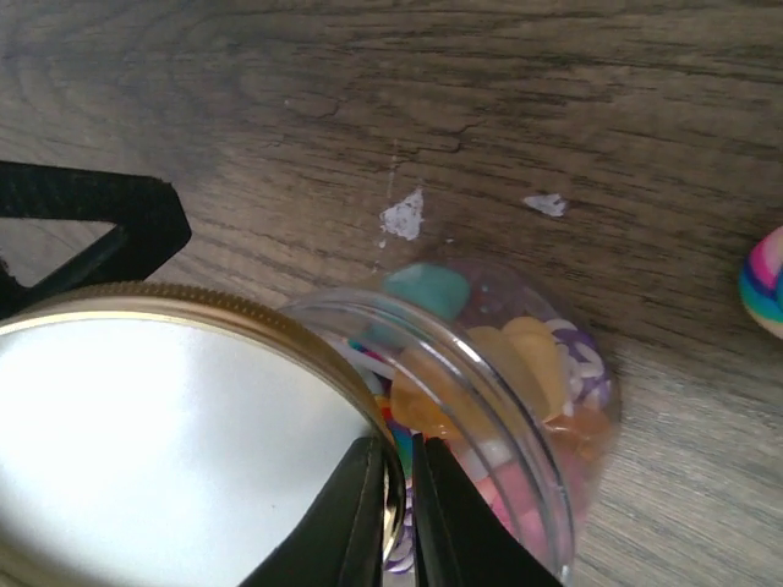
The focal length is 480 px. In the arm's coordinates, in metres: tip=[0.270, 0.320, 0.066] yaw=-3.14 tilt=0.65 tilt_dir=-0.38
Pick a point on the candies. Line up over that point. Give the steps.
Candies: at (525, 355)
Where the gripper would land: (396, 465)
Offset right in the picture: about 0.013 m
Offset up in the picture: about 0.017 m
Picture right, in the arm's axes = (cos(yaw), sin(yaw)) = (cos(-3.14), sin(-3.14)) = (-1.000, -0.002)
Picture up, in the arm's axes = (-sin(yaw), cos(yaw)) = (0.002, -1.000)
Move = offset right * picture right + offset up * picture up = 0.013 * (-1.000, -0.002) + 0.017 * (0.002, -1.000) = (-0.013, -0.017) m
New position = tip + move = (0.270, 0.320) + (-0.013, -0.017) = (0.257, 0.303) m
Length of the move = sqrt((-0.013)^2 + (-0.017)^2) = 0.021 m
Lined up before the move (within 0.02 m)? 0.021 >= 0.02, so no
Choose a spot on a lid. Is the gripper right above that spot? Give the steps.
Lid: at (171, 453)
Where the gripper would land: (396, 465)
Offset right in the picture: about -0.037 m
Offset up in the picture: about 0.002 m
Picture right, in the arm's axes = (cos(yaw), sin(yaw)) = (cos(-3.14), sin(-3.14)) = (-1.000, -0.002)
Picture up, in the arm's axes = (-sin(yaw), cos(yaw)) = (0.002, -1.000)
Move = offset right * picture right + offset up * picture up = -0.037 * (-1.000, -0.002) + 0.002 * (0.002, -1.000) = (0.037, -0.002) m
New position = tip + move = (0.270, 0.320) + (0.037, -0.002) = (0.307, 0.318) m
Length of the move = sqrt(0.037^2 + (-0.002)^2) = 0.037 m
Lined up (within 0.02 m)? 0.037 >= 0.02, so no
